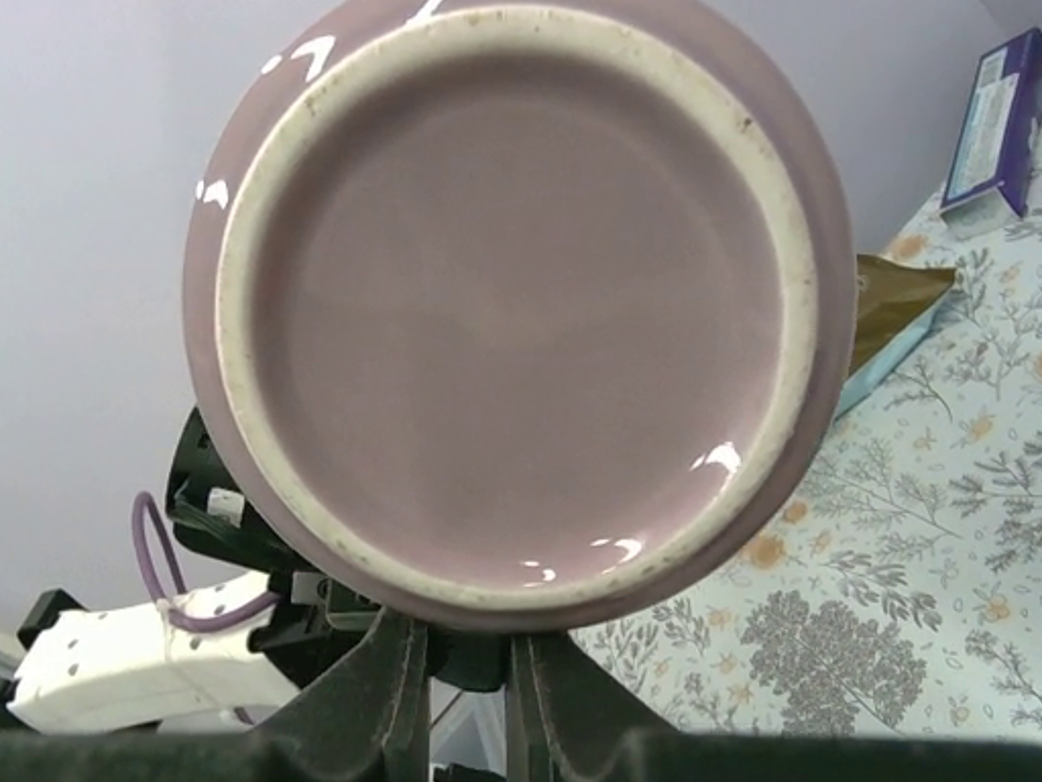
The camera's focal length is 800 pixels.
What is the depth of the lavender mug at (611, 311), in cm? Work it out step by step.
True span: about 7.8 cm
Edge pixels: (184, 311), (853, 311)
Span in pixels = 853 - 184 = 669 px
Distance = focal length * true span / span in pixels = 800 * 7.8 / 669 = 9.3 cm
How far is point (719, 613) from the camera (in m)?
0.649
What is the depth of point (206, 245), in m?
0.091
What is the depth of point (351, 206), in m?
0.089
